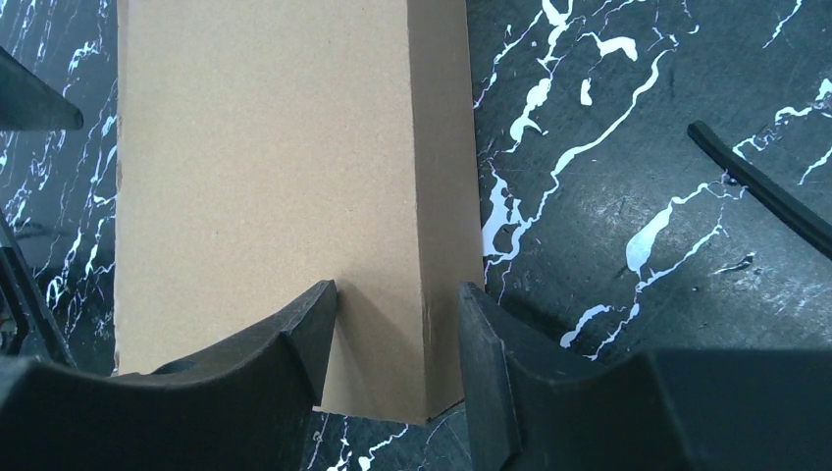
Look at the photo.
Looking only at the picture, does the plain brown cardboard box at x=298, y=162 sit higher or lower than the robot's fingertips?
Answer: higher
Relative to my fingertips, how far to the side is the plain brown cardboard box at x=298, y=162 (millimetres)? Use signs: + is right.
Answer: -37
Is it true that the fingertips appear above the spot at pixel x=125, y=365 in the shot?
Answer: yes
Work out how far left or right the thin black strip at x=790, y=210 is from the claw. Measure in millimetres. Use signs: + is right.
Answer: 129
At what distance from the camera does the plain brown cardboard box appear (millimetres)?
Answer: 162
